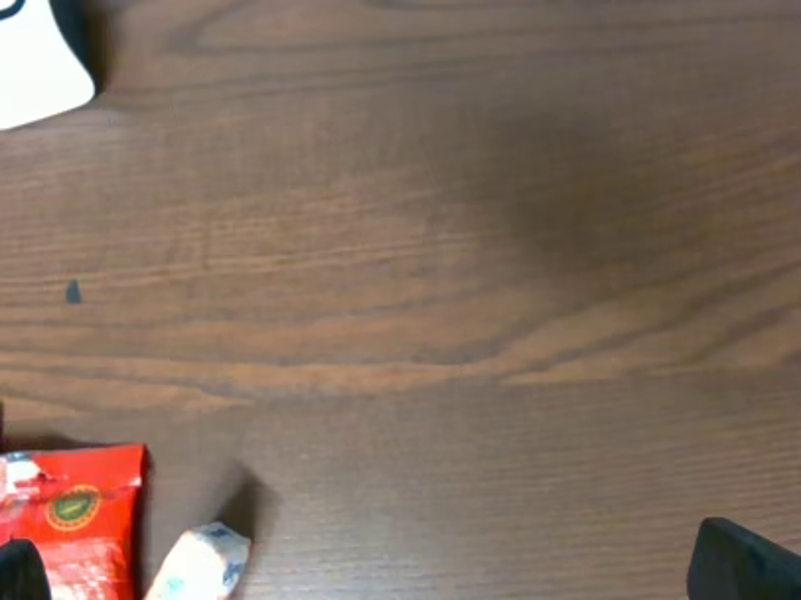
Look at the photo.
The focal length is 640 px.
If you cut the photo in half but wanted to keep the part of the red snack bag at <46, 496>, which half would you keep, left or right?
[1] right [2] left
2
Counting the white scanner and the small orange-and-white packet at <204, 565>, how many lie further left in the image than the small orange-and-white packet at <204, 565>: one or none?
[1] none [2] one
2
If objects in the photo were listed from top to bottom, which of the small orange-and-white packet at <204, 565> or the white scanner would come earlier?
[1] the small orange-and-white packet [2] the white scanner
2
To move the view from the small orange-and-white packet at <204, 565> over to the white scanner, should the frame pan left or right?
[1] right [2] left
2
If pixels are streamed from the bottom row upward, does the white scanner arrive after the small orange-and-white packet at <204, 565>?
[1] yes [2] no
1
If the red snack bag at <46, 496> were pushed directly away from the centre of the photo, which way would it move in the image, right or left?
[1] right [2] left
2
